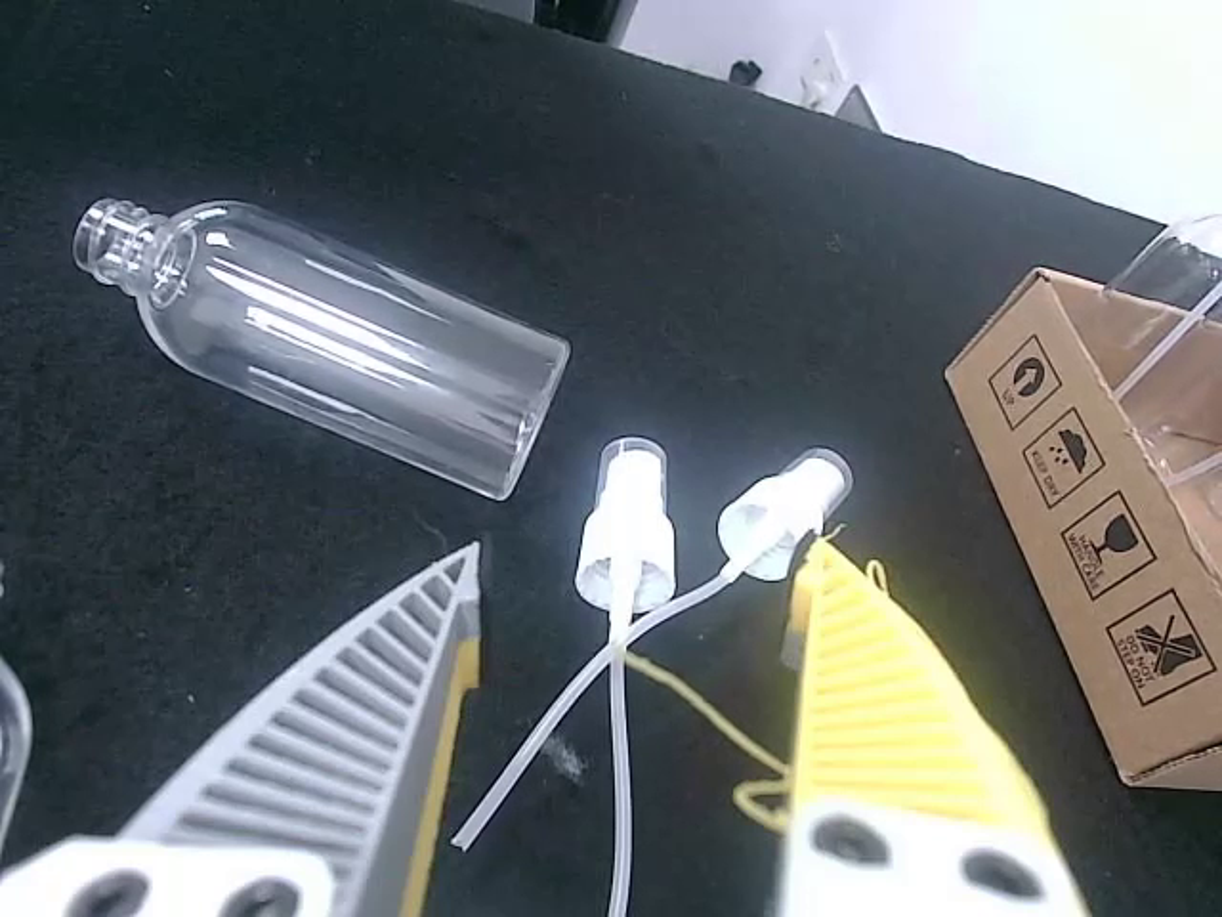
The estimated width of the uncapped bottle is 2 inches.
The real-world length of the uncapped bottle comes to approximately 5 inches.
